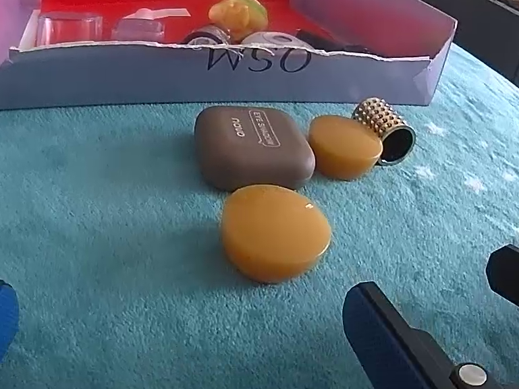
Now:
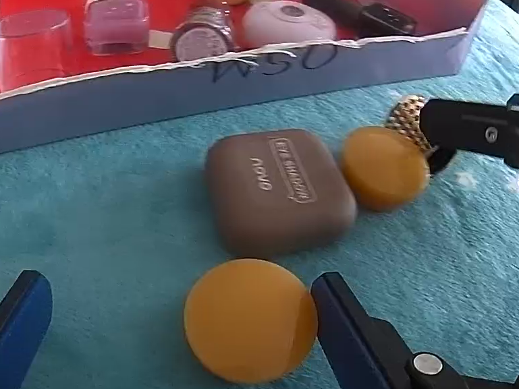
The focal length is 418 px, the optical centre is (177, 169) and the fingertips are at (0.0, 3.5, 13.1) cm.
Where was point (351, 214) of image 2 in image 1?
[311, 165]
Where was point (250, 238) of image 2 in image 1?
[224, 167]
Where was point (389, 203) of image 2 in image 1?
[347, 170]
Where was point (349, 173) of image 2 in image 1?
[313, 139]
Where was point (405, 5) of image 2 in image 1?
[382, 46]
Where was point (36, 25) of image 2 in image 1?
[77, 16]
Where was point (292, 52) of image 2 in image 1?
[273, 52]
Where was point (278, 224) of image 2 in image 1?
[247, 159]
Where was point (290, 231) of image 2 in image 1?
[256, 165]
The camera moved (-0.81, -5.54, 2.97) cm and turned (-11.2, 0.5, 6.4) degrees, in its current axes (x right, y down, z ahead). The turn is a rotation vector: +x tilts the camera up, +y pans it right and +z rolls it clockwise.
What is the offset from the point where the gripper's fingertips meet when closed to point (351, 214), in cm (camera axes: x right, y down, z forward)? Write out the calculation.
Match in image 1: (311, 165)
Lens distortion: significant, but it mostly cancels in the depth
Corrected for the turn = (311, 165) rotated by (11.2, -0.5, -6.4) degrees = (304, 67)
Disparity in y = 67 - 214 = -147 px
Pixels from centre = 67 - 169 = -102 px
Depth = (focal length × move down - pixels from centre × move ahead) / disparity = (418 × (-5.54) - (-102) × 2.97) / (-147) = (-2315.72 - (-302.94)) / (-147) = -2012.78 / (-147) = 13.7 cm
Right of the camera ≈ 6.1 cm
Down from the camera ≈ 1.6 cm
From the fingertips = (right, down, depth) - fingertips = (6.1, 1.6, 13.7) - (0.0, 3.5, 13.1) = (6.1, -1.9, 0.6) cm
Between the fingers? no
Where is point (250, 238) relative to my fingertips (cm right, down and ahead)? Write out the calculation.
Match in image 1: (224, 167)
Lens distortion: small
Corrected for the turn = (224, 167) rotated by (11.2, -0.5, -6.4) degrees = (216, 79)
Disparity in y = 79 - 238 = -159 px
Pixels from centre = 79 - 169 = -90 px
Depth = (focal length × move down - pixels from centre × move ahead) / disparity = (418 × (-5.54) - (-90) × 2.97) / (-159) = (-2315.72 - (-267.3)) / (-159) = -2048.42 / (-159) = 12.9 cm
Right of the camera = (x - centre x) × depth / focal length = (250 - 177) × 12.9 / 418 = 2.3 cm
Down from the camera = (y - centre y) × depth / focal length = (238 - 169) × 12.9 / 418 = 2.1 cm
From the fingertips = (right, down, depth) - fingertips = (2.3, 2.1, 12.9) - (0.0, 3.5, 13.1) = (2.3, -1.4, -0.2) cm
Between the fingers? maybe
